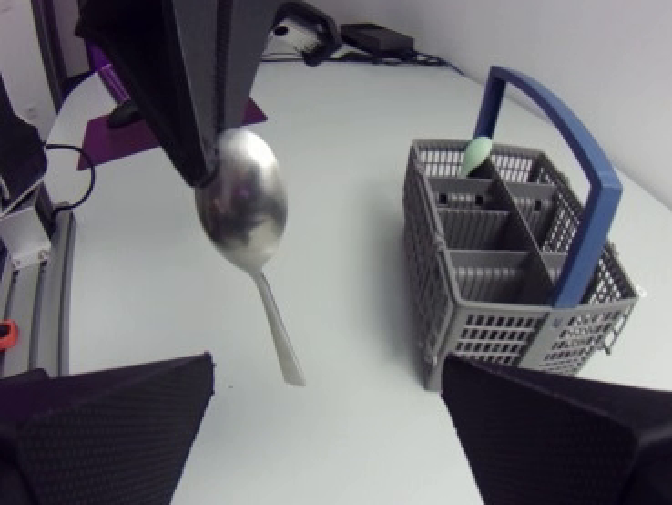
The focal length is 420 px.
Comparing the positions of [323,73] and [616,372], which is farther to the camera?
[323,73]

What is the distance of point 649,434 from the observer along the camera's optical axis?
0.122 ft

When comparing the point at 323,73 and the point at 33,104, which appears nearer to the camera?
the point at 323,73

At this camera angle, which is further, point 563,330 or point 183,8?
point 563,330

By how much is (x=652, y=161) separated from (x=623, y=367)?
457 mm

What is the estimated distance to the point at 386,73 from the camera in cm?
92.7

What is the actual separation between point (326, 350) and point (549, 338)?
0.612 feet

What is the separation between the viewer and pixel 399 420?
30.5cm

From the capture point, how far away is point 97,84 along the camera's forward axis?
3.199ft

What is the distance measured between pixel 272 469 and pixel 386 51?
1044 millimetres

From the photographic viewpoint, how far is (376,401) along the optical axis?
317mm

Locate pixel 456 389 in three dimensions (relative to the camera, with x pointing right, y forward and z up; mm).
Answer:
(30, 98, -35)

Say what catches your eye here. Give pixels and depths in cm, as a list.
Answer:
- spoon (244,206): 11.6 cm
- cutlery basket (514,288): 29.8 cm

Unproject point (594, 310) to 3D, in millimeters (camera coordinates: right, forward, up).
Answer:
(176, 241, -39)

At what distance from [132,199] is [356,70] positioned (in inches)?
25.55

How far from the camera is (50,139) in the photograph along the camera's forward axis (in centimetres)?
71.0

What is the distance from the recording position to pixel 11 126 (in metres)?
0.316

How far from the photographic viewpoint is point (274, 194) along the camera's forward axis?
0.390 ft
